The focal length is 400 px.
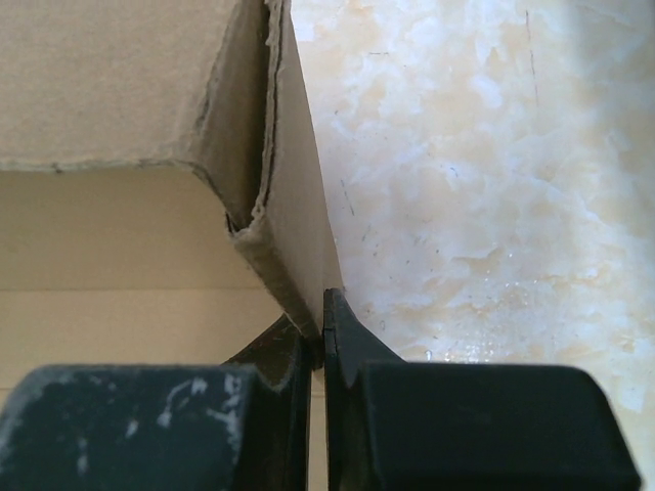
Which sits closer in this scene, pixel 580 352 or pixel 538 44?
pixel 580 352

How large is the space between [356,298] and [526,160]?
0.130 m

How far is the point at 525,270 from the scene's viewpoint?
0.734 feet

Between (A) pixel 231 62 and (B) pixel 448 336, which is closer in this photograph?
(A) pixel 231 62

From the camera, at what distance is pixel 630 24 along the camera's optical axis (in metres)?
0.244

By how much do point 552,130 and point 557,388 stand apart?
24.8cm

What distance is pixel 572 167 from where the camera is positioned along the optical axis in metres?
0.232

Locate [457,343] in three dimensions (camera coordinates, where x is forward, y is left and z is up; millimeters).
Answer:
(220, -72, -52)

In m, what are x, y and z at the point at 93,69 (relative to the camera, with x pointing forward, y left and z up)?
(0.064, 0.038, 0.029)

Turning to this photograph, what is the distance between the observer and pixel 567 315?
216mm

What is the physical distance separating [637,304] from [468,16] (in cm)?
20.1

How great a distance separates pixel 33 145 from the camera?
57 mm

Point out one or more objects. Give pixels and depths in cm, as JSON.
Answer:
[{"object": "paper box", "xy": [123, 92], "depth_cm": 6.0}]

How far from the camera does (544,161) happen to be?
9.23 inches

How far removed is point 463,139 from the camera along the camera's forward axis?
24.3cm

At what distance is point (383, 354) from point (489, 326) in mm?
155

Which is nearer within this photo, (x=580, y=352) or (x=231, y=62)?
(x=231, y=62)

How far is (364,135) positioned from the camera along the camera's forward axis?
251mm
